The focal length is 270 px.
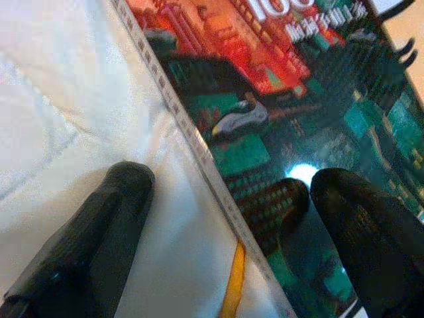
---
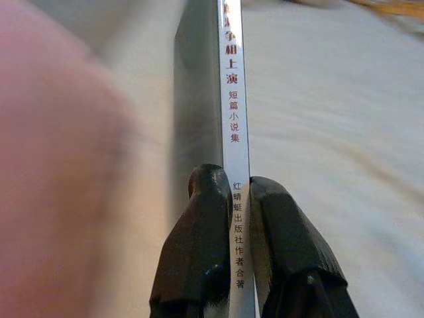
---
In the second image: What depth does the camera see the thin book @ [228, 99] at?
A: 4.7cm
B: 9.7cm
B
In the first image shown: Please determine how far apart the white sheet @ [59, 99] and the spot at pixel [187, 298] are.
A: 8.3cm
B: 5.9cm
A
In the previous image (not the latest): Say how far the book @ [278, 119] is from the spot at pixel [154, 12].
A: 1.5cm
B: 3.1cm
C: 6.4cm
C
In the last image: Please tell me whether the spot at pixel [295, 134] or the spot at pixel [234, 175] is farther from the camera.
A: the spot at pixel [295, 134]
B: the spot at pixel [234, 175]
A
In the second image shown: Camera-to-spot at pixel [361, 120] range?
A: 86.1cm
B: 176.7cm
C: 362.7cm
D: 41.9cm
D
